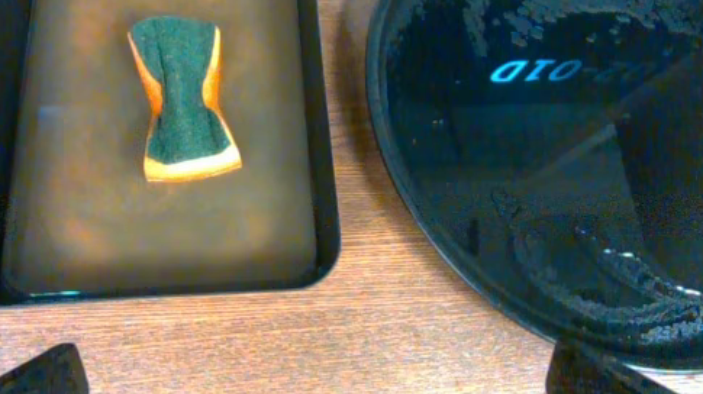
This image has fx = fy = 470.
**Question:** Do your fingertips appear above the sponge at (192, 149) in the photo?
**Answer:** no

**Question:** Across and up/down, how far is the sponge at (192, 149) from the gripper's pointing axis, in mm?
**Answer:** left 73, down 20

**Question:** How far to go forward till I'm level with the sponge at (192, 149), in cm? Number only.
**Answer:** 18.4

